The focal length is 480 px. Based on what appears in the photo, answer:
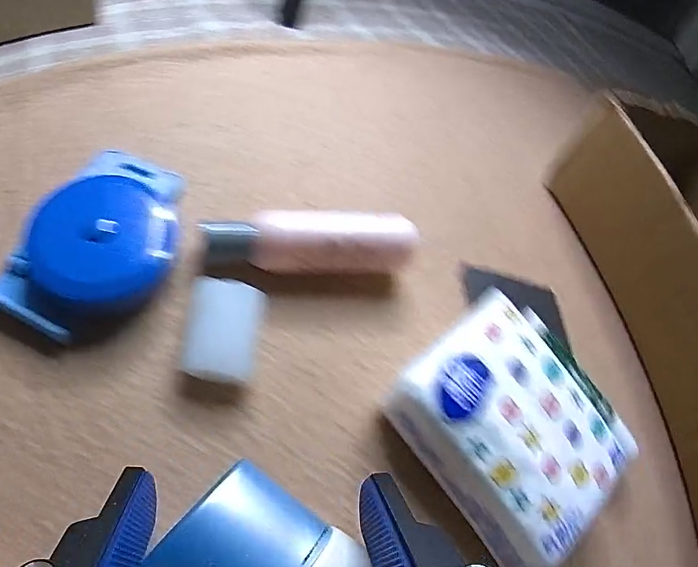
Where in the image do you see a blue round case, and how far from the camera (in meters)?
(90, 249), 0.134 meters

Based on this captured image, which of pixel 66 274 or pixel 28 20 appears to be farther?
pixel 28 20

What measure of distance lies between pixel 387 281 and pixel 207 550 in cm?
11.7

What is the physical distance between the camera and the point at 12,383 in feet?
0.398

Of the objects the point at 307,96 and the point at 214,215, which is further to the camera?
the point at 307,96

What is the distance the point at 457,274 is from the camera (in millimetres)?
197

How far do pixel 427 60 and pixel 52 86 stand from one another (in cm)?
22.3

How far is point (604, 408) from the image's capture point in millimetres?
166

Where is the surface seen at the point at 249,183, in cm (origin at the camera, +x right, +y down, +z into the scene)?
(-3.9, -4.1, 19.0)

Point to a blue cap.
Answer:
[238, 554]

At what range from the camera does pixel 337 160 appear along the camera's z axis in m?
0.212

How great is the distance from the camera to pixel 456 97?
27.6 centimetres

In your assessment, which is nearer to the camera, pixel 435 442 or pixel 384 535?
pixel 384 535

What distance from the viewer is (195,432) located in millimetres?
133

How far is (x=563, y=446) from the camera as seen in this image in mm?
136

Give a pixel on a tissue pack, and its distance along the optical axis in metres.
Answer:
[515,429], 0.134 metres

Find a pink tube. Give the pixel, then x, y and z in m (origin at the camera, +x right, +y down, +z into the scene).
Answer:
[325, 241], at (-0.008, -0.014, 0.163)

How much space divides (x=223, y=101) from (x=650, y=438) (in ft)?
0.838

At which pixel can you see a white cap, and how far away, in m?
(223, 327), 0.142 m

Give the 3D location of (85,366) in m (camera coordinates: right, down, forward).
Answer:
(-0.081, 0.024, 0.132)

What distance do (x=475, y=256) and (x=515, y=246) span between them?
28mm

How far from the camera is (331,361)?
160mm
